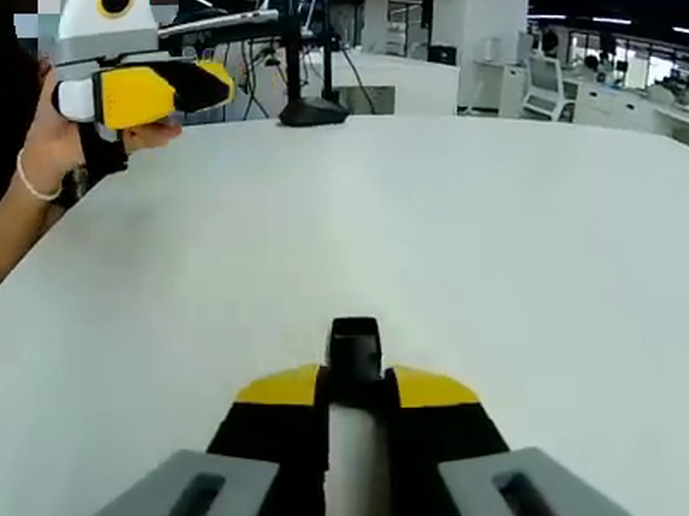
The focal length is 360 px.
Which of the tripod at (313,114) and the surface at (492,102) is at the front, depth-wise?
tripod at (313,114)
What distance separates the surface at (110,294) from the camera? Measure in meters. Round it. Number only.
0.18
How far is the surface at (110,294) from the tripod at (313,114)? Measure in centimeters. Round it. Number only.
38
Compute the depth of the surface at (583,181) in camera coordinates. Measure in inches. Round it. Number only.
13
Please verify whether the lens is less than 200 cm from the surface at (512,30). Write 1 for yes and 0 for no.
0
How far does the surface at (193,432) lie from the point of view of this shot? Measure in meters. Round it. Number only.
0.12
